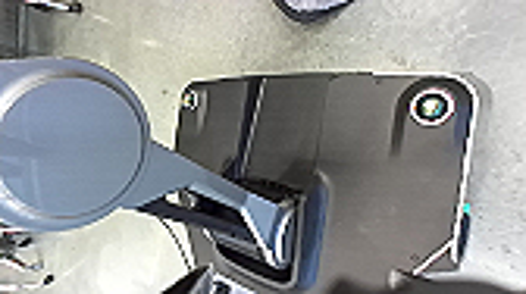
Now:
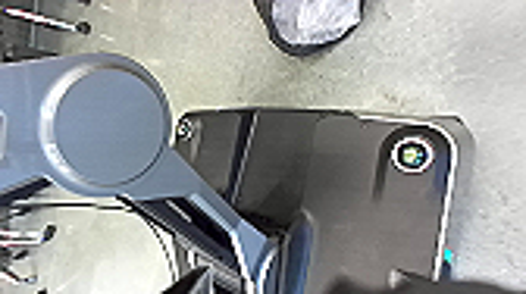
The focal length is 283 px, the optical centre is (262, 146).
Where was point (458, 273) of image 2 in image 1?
[472, 232]
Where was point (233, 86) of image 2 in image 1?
[235, 58]
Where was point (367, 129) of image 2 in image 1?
[383, 85]
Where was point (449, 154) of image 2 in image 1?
[471, 104]
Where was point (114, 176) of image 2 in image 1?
moved
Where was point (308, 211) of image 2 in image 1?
[323, 172]
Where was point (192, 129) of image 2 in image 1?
[198, 99]
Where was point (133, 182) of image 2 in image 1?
moved
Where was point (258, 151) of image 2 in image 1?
[267, 118]
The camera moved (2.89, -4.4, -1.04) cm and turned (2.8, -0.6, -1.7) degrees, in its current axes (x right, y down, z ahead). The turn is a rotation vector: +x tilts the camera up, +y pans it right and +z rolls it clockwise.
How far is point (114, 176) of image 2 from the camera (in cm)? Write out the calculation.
Same point in image 1: it moved, so can't triangulate
Estimated depth ≈ 25.6 cm
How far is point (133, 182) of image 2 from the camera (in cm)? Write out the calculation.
Same point in image 1: it moved, so can't triangulate
Estimated depth ≈ 27.1 cm
